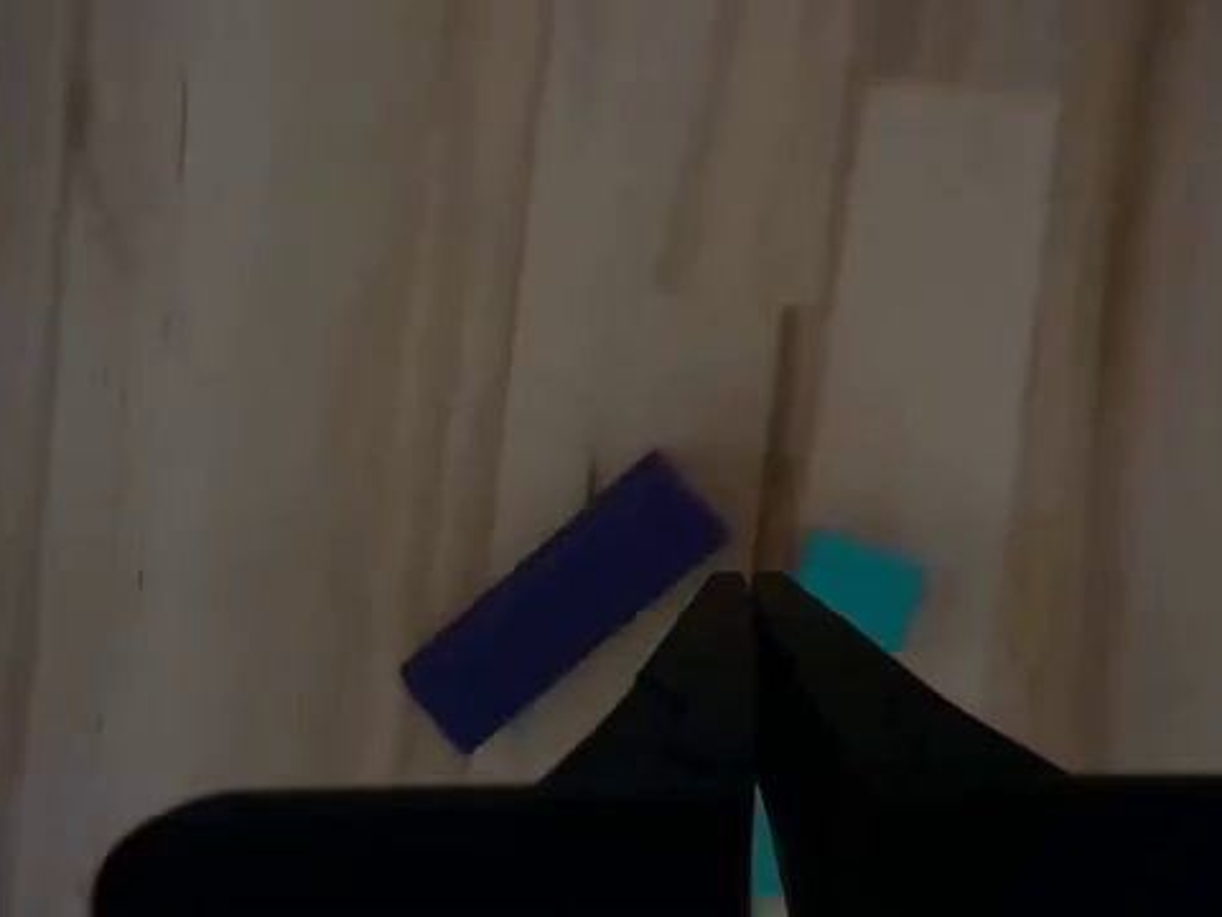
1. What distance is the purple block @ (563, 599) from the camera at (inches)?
I'd say 6.8 in.
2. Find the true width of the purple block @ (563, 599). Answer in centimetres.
I'd say 2.4 cm.
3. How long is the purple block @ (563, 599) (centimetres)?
It measures roughly 7.4 cm.
